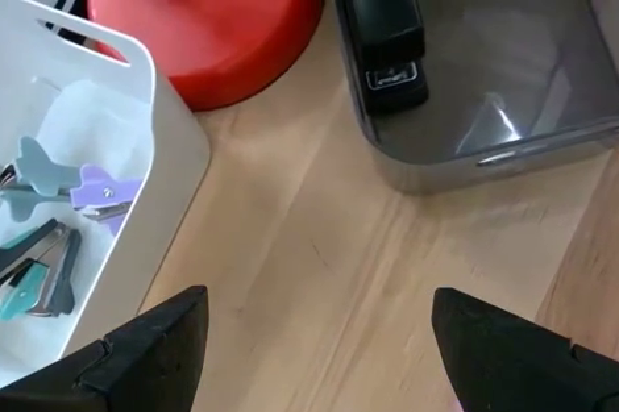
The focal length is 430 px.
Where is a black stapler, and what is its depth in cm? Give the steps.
Pixel: (385, 26)
Opposite edges: (356, 58), (424, 47)
Size in pixels = sqrt((424 - 356)**2 + (58 - 47)**2) = 69 px
Real size ~ 3.3 cm
Depth = focal length * real size / size in pixels = 430 * 3.3 / 69 = 20.6 cm
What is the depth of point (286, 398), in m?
0.227
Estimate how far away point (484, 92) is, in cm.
22.5
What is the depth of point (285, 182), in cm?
24.4
